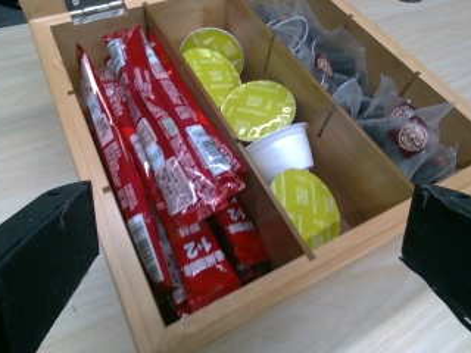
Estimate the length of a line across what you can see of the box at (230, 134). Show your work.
True span ≈ 14.5 cm
Edges: (92, 180), (334, 100)
Span in the image = √((334 − 92)² + (180 − 100)²) = 255 px
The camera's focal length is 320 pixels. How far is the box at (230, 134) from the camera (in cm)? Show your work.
Distance from the camera = focal length × true span ÷ span in the image = 320 × 14.5 ÷ 255 = 18.2 cm
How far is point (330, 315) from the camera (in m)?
0.20
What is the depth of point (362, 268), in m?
0.21
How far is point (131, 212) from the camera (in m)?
0.16
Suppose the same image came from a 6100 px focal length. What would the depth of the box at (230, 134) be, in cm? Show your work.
Distance from the camera = focal length × true span ÷ span in the image = 6100 × 14.5 ÷ 255 = 346.9 cm
